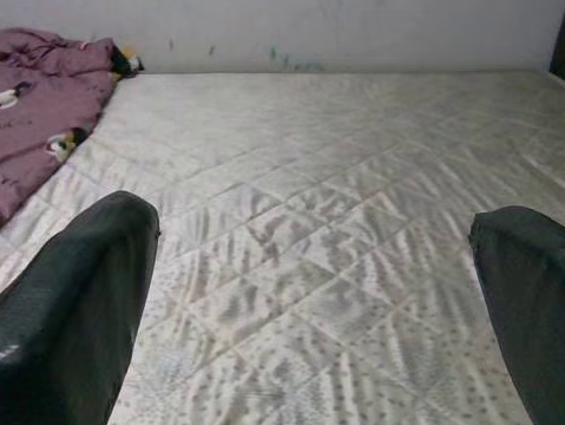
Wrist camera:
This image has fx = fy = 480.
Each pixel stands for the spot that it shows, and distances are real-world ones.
distance from the point at 299,207 to the point at 225,291 is roughly 23.6 cm
Looking through the camera, the point at 15,90 is about 119.4 cm away.
The photo places the point at 299,207 at a depth of 83.7 cm.
Of the point at 554,383 and the point at 241,92, the shallower in depth is the point at 554,383.
Between the point at 380,159 and the point at 225,291, the lens is nearest to the point at 225,291.
